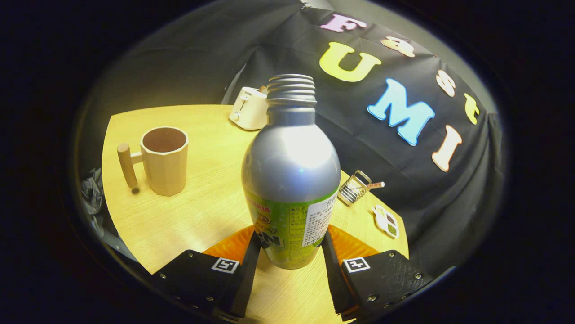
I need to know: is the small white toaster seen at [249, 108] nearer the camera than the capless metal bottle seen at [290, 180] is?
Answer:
no
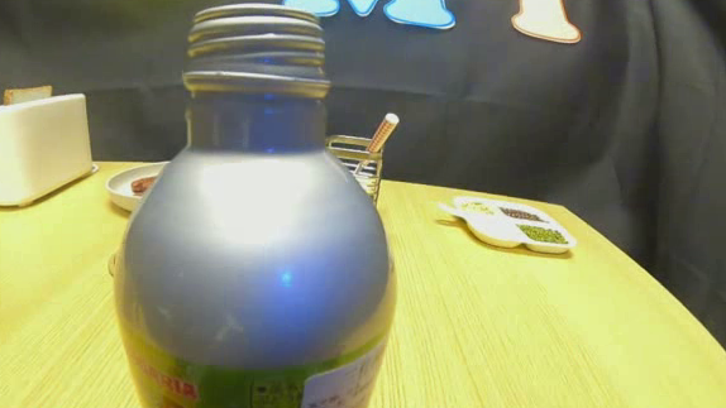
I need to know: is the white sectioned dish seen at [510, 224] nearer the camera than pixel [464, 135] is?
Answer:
yes
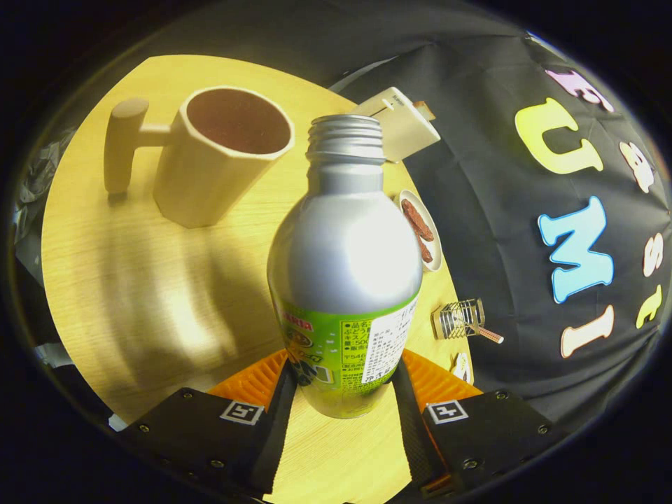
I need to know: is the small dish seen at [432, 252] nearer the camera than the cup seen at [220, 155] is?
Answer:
no
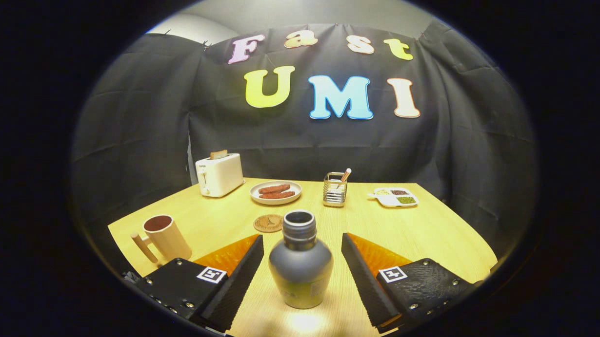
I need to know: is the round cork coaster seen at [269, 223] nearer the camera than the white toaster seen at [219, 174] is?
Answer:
yes
